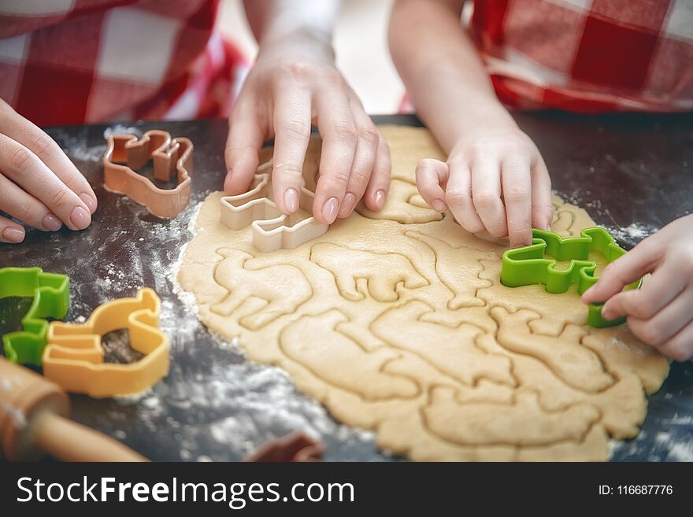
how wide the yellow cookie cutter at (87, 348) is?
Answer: 0.074 metres
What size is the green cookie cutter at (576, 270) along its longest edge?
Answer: 0.093 metres
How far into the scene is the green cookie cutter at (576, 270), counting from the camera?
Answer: 0.721 metres
